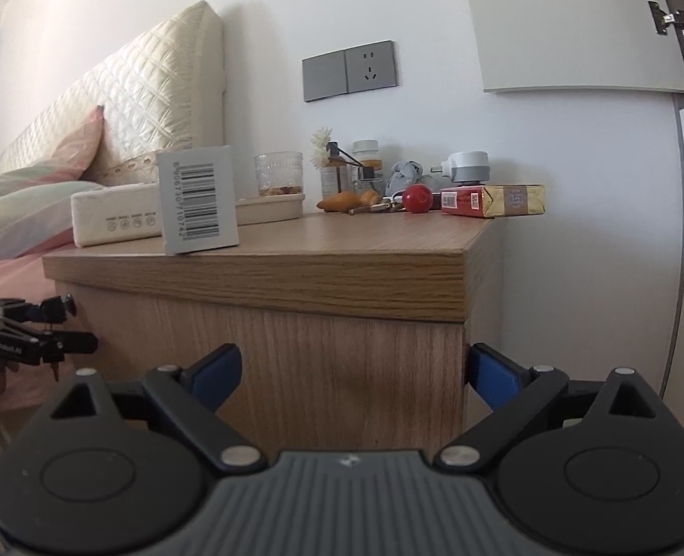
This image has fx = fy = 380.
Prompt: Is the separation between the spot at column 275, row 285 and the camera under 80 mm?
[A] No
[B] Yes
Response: [A] No

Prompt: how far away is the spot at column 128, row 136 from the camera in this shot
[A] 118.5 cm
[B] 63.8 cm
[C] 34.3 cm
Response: [B] 63.8 cm

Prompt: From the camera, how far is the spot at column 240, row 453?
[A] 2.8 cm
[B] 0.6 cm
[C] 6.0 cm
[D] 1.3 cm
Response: [C] 6.0 cm

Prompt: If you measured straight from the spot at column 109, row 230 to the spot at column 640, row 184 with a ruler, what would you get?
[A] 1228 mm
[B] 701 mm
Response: [B] 701 mm

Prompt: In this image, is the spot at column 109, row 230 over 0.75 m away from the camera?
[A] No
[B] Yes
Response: [A] No

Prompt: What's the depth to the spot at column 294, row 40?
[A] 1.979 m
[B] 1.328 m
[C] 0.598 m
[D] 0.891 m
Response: [C] 0.598 m

